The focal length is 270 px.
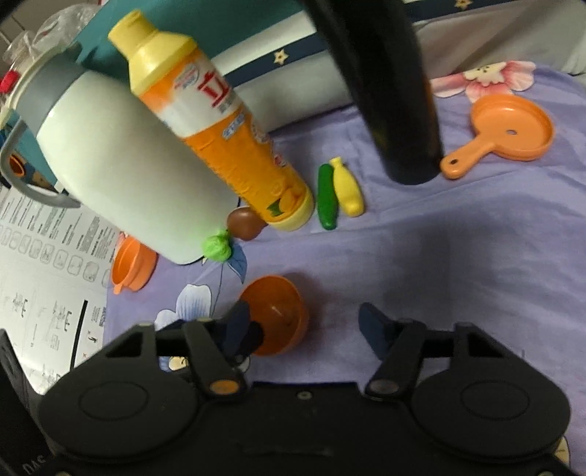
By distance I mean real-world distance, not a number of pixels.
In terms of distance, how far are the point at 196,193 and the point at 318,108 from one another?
17.1 cm

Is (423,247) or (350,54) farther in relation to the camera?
(423,247)

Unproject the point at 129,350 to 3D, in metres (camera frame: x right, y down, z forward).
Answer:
(-0.057, 0.035, 0.070)

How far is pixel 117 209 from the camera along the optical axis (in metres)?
0.242

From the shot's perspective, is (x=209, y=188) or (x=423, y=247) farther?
(x=209, y=188)

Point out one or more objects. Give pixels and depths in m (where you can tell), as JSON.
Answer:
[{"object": "orange two-handled pot", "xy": [133, 269], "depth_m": 0.338}, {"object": "printed sheet", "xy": [44, 292]}, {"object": "small orange bowl", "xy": [282, 311], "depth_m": 0.222}, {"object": "orange toy pan", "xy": [513, 128], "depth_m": 0.195}]

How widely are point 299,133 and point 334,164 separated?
0.108 metres

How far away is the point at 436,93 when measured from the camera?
0.854 feet

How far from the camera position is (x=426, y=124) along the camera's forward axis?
0.603 ft

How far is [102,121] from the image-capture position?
0.183 m

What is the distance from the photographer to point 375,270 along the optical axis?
0.215 m

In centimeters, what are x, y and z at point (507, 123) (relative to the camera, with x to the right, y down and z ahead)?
(20.9, -12.0, 20.0)

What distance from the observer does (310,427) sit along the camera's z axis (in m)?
0.044

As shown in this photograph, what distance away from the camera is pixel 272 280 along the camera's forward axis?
8.41 inches

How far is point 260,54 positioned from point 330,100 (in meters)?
0.095

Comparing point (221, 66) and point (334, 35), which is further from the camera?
point (221, 66)

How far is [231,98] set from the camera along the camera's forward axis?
0.169 m

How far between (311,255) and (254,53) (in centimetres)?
21.7
